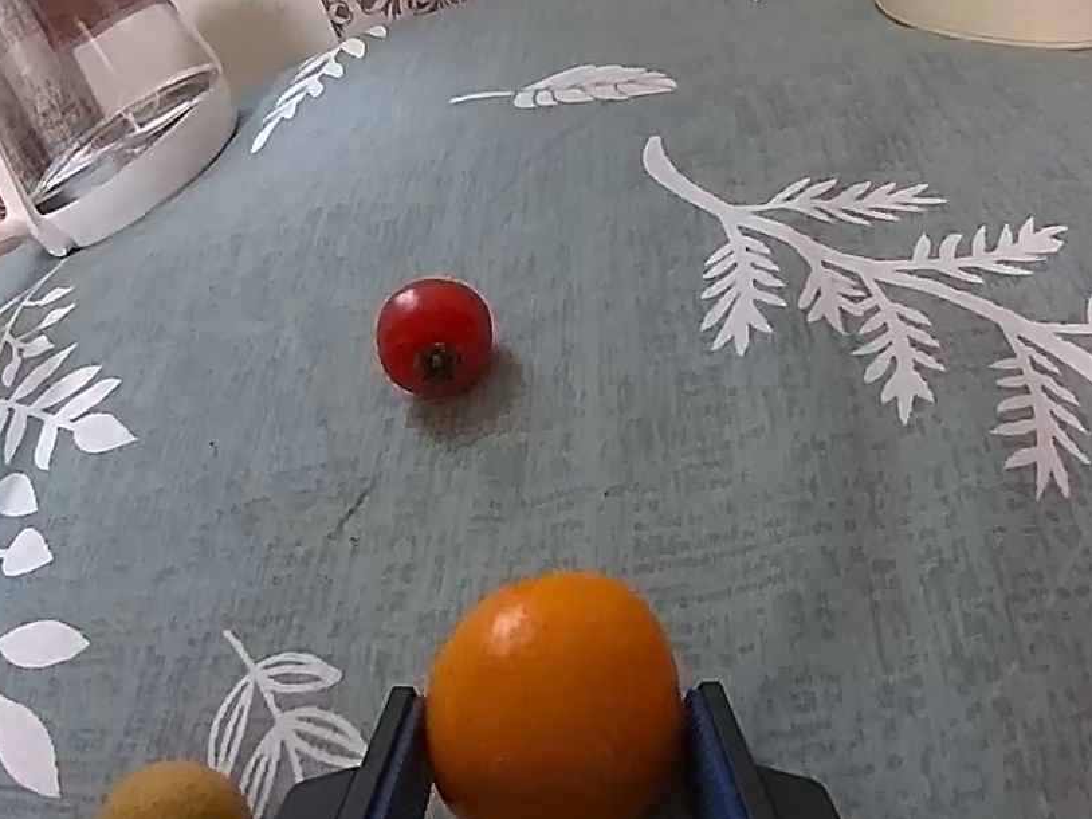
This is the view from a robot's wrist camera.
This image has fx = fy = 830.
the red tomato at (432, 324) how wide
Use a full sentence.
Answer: The breadth of the red tomato at (432, 324) is about 3 cm.
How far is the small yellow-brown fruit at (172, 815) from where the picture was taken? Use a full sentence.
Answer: In camera coordinates, the small yellow-brown fruit at (172, 815) has a depth of 12 cm.
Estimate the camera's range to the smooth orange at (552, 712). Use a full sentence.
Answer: Along the camera's viewing axis, the smooth orange at (552, 712) is 10 cm out.
